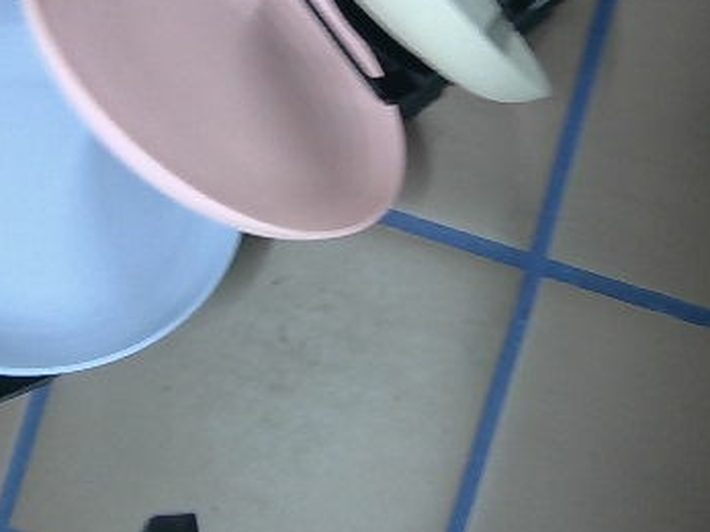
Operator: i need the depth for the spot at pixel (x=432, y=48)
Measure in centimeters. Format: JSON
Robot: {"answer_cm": 36.4}
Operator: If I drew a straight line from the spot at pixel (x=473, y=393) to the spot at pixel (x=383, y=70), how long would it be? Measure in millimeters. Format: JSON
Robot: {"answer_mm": 181}
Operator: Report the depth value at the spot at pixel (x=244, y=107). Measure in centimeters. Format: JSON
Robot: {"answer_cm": 45.2}
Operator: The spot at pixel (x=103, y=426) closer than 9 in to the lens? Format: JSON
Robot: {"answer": false}
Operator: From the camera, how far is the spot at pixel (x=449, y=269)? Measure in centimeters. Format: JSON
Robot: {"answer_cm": 51.8}
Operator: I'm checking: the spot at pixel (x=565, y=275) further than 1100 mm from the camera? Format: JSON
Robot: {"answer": false}
